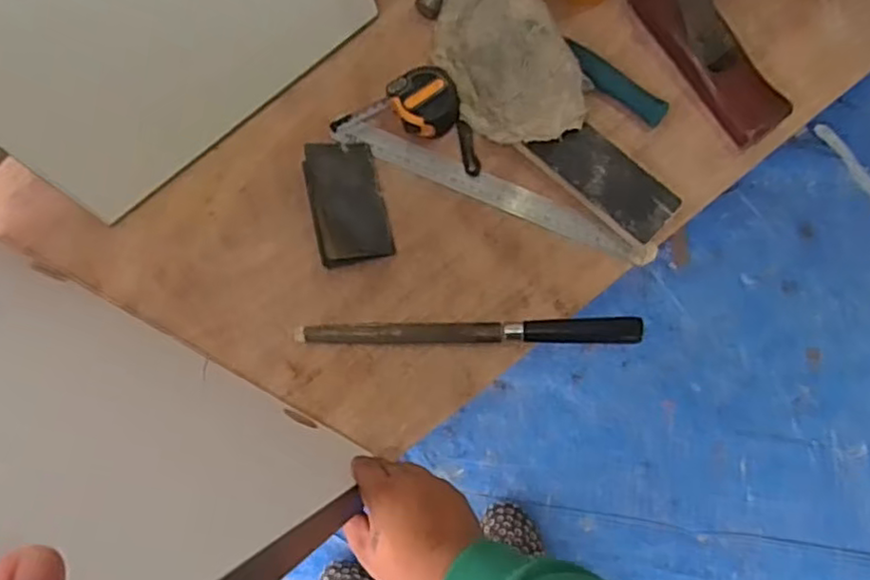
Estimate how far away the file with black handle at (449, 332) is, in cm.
64.9
